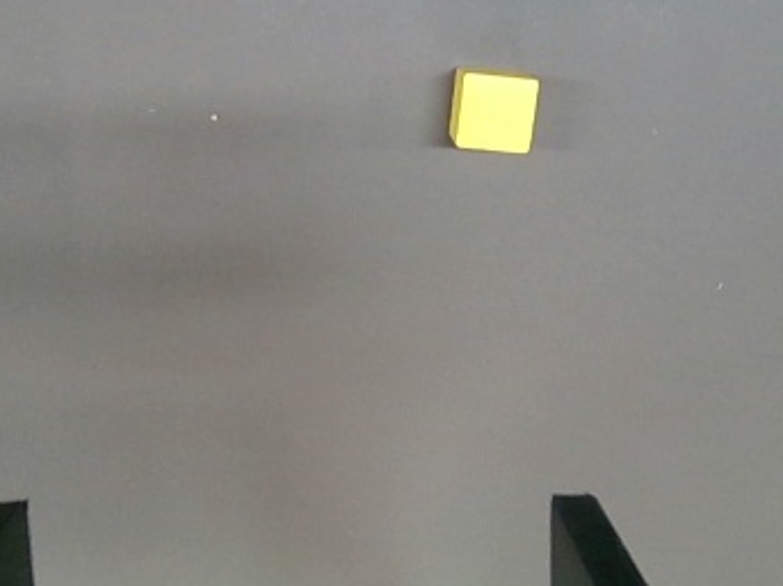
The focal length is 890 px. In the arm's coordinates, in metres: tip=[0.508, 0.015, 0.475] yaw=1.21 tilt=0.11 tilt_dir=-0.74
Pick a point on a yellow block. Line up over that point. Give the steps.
Yellow block: pixel (494, 103)
Spot straight below the gripper: (355, 130)
Offset right in the picture ≈ 0.093 m
Offset up in the picture ≈ 0.023 m
Picture right, in the arm's axes = (cos(yaw), sin(yaw)) = (cos(1.21), sin(1.21)) = (0.353, 0.936)
Picture up, in the arm's axes = (-sin(yaw), cos(yaw)) = (-0.936, 0.353)
Move = offset right × picture right + offset up × picture up = 0.093 × (0.353, 0.936) + 0.023 × (-0.936, 0.353) = (0.011, 0.095) m
Target = tip + move = (0.508, 0.015) + (0.011, 0.095) = (0.519, 0.110) m
Length of the move = √(0.011² + 0.095²) = 0.096 m
Lined up to begin with (within 0.02 m)? 0.096 ≥ 0.02, so no
